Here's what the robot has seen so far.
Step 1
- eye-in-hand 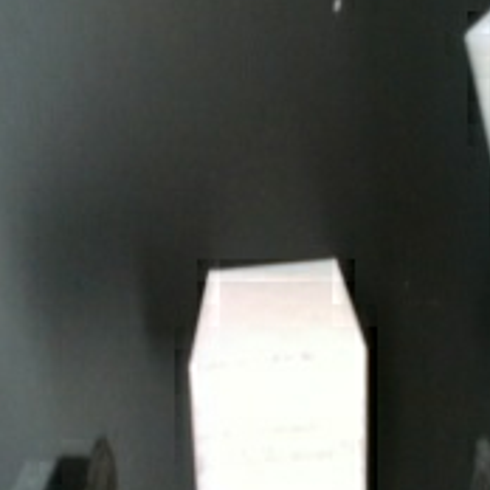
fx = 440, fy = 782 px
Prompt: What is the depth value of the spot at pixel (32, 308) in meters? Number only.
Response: 0.110

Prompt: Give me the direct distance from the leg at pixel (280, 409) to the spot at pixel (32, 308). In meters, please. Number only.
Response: 0.066

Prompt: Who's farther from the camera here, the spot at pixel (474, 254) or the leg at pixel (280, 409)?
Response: spot at pixel (474, 254)

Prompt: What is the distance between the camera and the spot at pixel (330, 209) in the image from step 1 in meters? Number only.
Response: 0.103

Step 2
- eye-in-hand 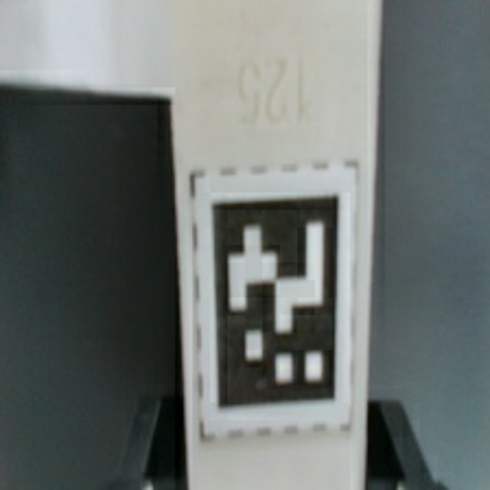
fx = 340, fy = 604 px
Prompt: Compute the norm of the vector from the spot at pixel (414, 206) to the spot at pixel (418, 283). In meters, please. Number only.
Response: 0.013

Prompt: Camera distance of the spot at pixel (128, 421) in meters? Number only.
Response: 0.103

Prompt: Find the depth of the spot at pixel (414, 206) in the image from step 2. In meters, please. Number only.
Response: 0.100

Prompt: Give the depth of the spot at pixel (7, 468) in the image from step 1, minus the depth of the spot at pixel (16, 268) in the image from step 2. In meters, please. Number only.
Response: 0.022

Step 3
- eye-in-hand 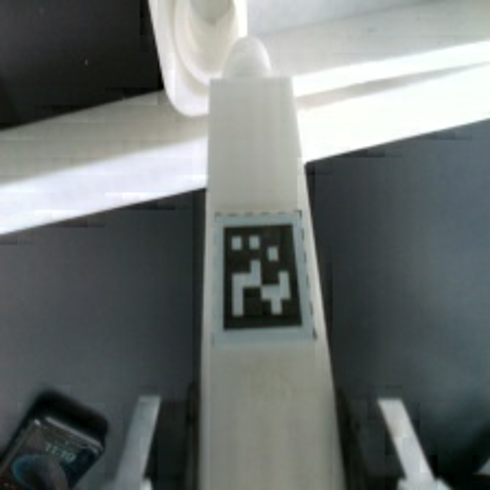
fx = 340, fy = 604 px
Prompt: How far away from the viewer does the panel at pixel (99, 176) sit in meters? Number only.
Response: 0.188

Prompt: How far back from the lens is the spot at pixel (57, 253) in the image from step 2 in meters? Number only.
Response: 0.095

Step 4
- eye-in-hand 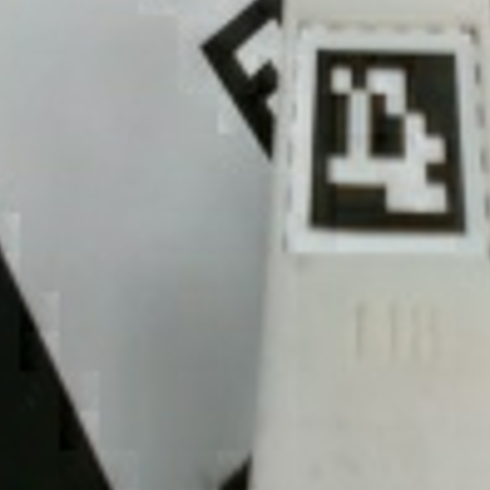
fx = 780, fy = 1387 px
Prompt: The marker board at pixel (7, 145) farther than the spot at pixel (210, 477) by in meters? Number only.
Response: 0.033

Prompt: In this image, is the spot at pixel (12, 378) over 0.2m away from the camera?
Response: no

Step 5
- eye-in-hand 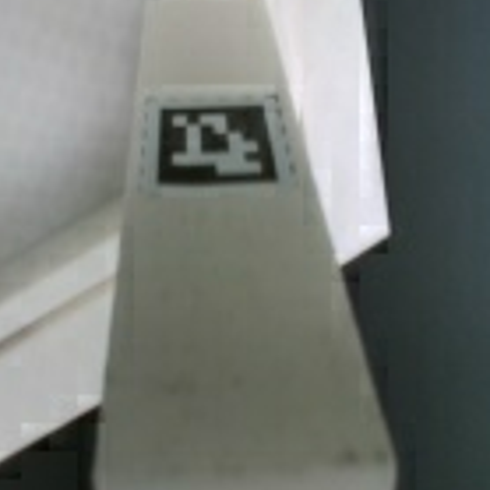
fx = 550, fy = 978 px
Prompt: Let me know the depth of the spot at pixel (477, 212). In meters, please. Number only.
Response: 0.215

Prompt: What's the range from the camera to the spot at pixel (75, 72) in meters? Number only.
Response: 0.188

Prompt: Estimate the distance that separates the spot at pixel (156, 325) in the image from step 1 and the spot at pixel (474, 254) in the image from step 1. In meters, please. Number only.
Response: 0.077

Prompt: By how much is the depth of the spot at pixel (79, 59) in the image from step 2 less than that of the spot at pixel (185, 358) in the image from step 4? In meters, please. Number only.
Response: 0.073

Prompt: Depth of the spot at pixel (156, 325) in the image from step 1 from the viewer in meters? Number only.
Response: 0.109

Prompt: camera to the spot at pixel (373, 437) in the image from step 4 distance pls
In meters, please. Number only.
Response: 0.088

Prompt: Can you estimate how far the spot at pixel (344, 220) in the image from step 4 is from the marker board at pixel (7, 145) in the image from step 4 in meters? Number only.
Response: 0.101

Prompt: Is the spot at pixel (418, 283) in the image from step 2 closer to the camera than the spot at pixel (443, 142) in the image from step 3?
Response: yes

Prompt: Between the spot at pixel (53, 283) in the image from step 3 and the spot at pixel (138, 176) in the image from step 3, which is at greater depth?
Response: spot at pixel (53, 283) in the image from step 3

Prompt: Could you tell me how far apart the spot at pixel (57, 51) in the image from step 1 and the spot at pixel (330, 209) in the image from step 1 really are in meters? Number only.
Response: 0.064

